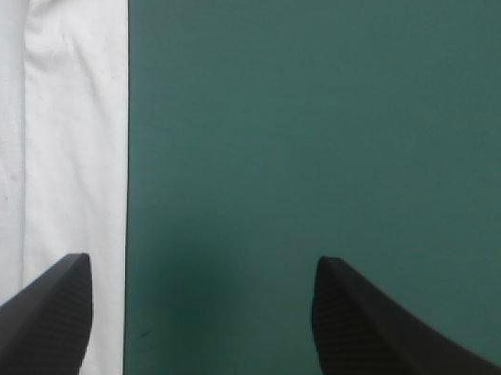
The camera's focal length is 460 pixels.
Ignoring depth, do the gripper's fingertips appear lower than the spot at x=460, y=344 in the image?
No.
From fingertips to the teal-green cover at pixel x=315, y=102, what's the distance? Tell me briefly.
About 24.5 cm from the teal-green cover at pixel x=315, y=102.
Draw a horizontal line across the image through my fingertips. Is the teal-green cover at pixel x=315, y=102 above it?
Yes.
